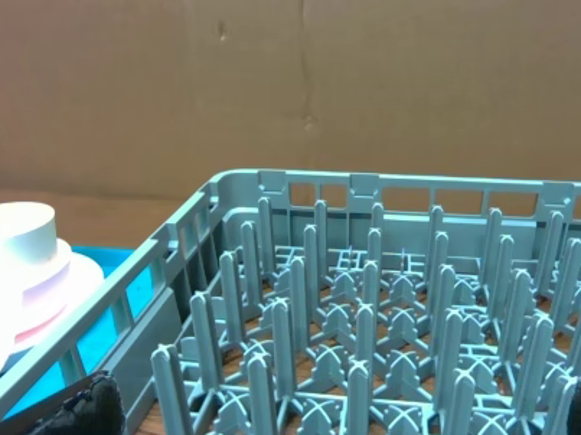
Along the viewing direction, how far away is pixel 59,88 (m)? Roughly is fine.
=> 0.67 m
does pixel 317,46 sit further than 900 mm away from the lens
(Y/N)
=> N
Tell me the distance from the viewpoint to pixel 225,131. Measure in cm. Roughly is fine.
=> 63 cm
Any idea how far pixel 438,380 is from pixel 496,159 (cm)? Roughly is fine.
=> 34 cm
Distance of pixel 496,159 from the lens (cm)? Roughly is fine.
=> 54 cm
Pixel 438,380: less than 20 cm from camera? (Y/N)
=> N
